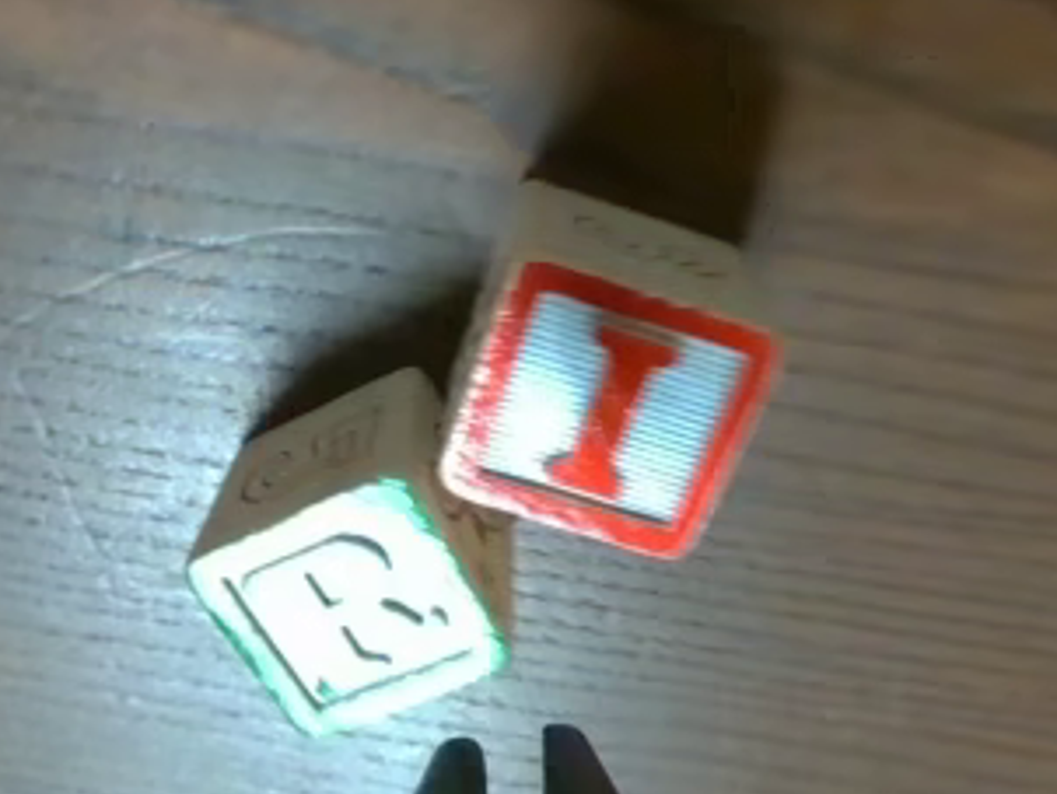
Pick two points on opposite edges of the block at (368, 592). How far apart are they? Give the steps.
Actual size: about 4.1 cm
Edge pixels: (284, 423), (423, 702)
Size in pixels = sqrt((423 - 284)^2 + (702 - 423)^2) = 312 px
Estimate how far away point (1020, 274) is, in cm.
14.4
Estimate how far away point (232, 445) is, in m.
0.159
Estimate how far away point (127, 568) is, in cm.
16.9
